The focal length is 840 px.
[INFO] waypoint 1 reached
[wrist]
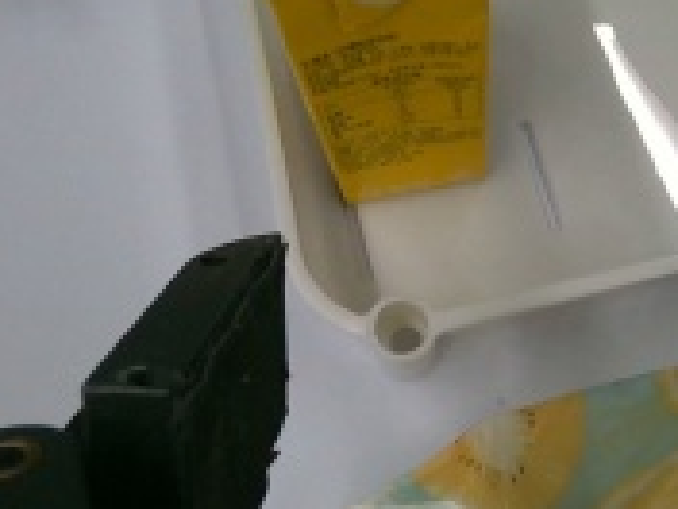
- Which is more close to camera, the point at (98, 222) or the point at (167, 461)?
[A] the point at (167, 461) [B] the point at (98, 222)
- [A] the point at (167, 461)
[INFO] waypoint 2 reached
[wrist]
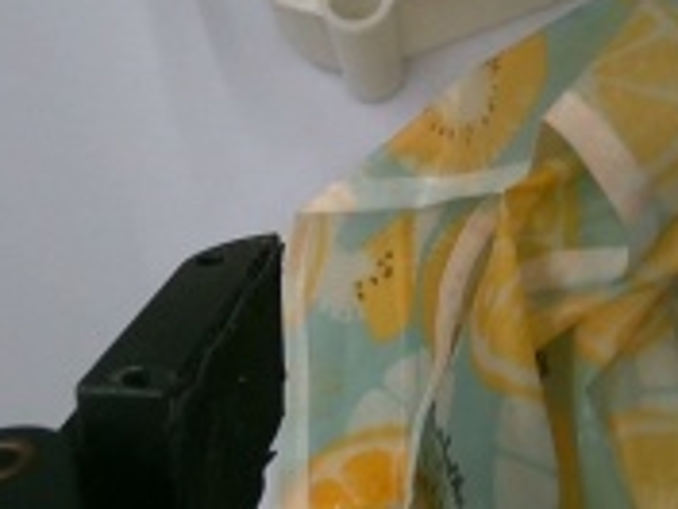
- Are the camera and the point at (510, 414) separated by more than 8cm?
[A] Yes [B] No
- [A] Yes
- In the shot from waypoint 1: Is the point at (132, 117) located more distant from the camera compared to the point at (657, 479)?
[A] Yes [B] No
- [A] Yes
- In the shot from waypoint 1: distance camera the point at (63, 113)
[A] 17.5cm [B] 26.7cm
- [B] 26.7cm
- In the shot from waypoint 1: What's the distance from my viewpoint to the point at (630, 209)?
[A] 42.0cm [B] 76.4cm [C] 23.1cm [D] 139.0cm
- [C] 23.1cm
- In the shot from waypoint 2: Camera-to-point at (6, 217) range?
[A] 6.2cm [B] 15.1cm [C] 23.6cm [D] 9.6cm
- [C] 23.6cm
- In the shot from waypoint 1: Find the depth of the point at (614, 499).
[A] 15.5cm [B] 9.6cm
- [A] 15.5cm
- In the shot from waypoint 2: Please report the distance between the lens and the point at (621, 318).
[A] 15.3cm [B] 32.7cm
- [A] 15.3cm
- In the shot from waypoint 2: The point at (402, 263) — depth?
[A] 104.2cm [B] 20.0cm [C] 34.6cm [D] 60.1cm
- [B] 20.0cm
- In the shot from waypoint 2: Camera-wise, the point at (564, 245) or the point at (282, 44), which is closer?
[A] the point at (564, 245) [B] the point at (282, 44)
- [A] the point at (564, 245)
